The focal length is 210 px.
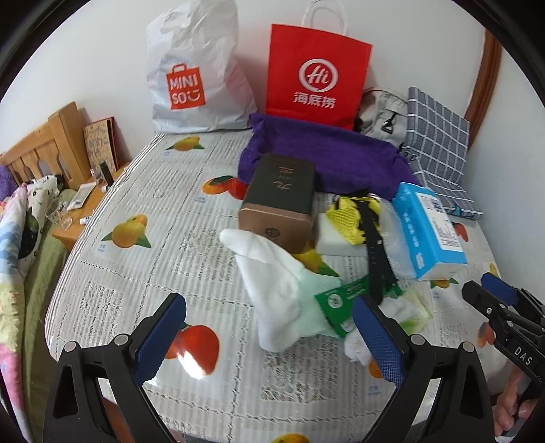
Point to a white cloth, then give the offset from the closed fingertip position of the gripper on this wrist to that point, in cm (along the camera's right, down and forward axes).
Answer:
(268, 272), offset (0.0, -0.1, 6.6)

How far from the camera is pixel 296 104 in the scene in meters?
0.425

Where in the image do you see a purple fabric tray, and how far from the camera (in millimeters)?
(327, 159), 397 millimeters

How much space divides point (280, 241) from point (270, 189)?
63 millimetres

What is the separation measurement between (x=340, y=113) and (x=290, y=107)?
0.122 metres

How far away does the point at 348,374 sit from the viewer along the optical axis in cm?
17.6

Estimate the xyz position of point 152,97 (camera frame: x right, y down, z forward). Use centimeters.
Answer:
(-27.1, -32.2, 34.9)

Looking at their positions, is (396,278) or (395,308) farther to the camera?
(396,278)

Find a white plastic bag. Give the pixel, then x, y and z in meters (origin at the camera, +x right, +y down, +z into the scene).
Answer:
(193,74), at (-0.144, -0.311, 0.292)

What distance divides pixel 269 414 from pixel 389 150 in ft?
1.819

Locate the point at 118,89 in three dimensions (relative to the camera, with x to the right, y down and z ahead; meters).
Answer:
(-0.507, -0.495, 0.430)

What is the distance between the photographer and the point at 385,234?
257mm

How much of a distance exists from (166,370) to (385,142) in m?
0.617

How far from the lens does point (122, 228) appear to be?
25.9 cm

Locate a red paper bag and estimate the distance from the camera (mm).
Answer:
(317,72), 350 mm

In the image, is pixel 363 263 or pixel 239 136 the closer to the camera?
pixel 363 263

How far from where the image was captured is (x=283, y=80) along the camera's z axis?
37.9 cm

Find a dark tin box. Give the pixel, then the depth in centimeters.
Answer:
(283, 193), 23.4 centimeters

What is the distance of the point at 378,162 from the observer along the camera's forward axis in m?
0.421

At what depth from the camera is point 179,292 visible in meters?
0.216

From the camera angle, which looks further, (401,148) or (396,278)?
(401,148)

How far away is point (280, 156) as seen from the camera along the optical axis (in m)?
0.282

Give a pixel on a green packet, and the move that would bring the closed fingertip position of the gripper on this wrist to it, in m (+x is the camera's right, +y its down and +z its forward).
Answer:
(343, 299), offset (0.083, 0.035, 0.085)
